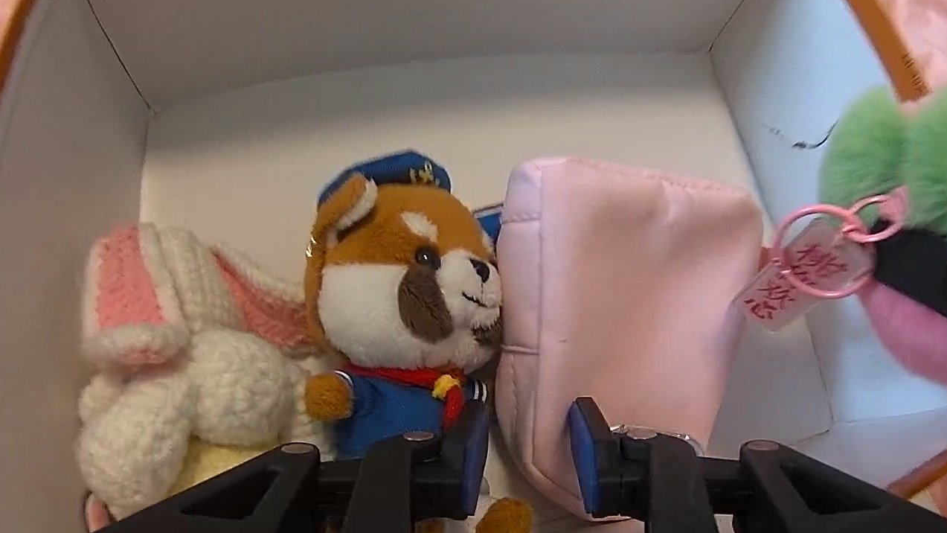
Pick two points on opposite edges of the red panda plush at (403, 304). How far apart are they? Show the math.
True size: about 5.9 cm
Opposite edges: (306, 306), (501, 304)
Size in pixels = sqrt((501 - 306)^2 + (306 - 304)^2) = 195 px
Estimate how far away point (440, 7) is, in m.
0.21
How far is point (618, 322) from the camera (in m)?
0.17
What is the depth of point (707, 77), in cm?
28.0
